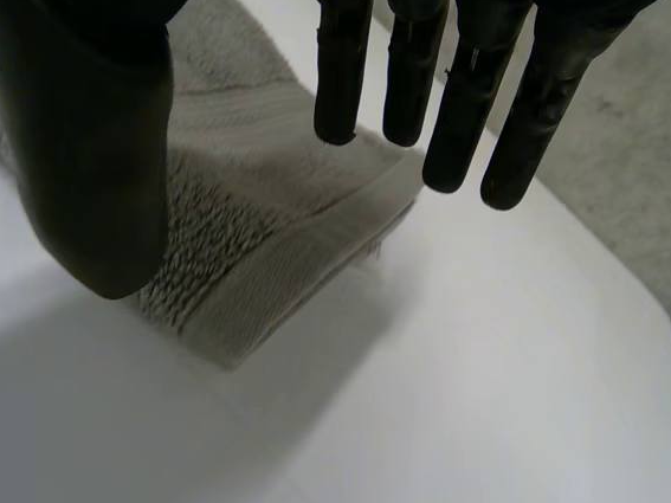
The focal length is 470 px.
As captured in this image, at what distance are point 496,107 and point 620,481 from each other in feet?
1.502

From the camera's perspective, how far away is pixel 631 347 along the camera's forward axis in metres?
0.389

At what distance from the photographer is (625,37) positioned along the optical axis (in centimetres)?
50.1

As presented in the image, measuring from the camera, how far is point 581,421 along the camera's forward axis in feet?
0.830

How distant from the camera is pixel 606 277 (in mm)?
479

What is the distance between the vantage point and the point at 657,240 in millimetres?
552

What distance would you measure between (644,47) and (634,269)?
0.255 meters

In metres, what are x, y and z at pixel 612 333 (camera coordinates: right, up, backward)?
(0.227, -0.067, -0.379)

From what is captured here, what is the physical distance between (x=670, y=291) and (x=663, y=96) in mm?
231

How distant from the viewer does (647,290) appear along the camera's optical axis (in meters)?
0.574

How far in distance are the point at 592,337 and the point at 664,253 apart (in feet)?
0.982

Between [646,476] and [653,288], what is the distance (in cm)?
38.2

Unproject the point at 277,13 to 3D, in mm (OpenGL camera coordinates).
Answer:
(-52, 214, -420)

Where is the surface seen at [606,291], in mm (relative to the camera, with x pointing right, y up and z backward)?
(261, -39, -446)

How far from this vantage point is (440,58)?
59.3cm

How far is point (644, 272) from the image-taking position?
57.0 centimetres

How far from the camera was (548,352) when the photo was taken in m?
0.278

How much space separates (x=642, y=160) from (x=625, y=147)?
0.023 m
